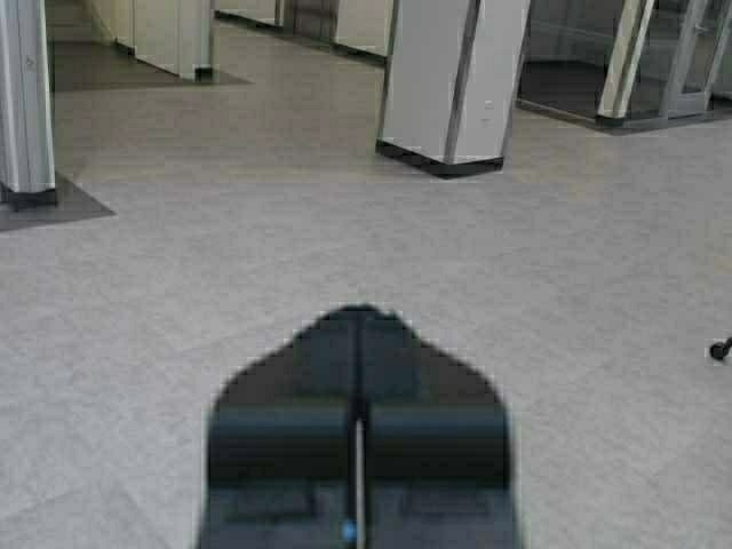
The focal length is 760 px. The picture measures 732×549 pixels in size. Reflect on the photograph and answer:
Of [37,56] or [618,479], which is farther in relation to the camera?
[37,56]

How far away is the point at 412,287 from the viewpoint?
10.110 ft

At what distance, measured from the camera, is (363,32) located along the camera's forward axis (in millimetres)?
8748

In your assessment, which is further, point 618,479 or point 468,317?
point 468,317

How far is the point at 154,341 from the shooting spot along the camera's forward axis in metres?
2.47

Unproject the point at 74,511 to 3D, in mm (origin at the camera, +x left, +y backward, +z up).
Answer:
(671, -1749, -500)

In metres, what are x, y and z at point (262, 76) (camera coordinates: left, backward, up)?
(0.942, -6.912, 2.001)

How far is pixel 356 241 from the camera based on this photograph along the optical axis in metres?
3.46

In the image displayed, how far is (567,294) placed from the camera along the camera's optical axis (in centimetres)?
318.9

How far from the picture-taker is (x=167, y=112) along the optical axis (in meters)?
5.26

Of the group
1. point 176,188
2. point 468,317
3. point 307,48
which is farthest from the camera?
point 307,48

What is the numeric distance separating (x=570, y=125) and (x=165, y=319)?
191.20 inches

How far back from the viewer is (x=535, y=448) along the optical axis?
215.8cm

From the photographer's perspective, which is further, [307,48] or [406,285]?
[307,48]

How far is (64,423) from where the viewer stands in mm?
2035

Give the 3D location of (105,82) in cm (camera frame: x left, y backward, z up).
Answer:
(202.2, -590.3, 165.6)

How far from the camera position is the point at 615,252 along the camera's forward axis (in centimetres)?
374.6

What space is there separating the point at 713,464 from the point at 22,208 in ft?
9.53

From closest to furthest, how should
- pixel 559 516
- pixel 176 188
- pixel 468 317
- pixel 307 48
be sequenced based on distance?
pixel 559 516
pixel 468 317
pixel 176 188
pixel 307 48

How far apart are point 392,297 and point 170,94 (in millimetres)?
3587

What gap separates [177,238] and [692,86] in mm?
6524

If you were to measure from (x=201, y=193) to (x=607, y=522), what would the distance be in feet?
8.62

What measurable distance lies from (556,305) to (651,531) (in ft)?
4.25
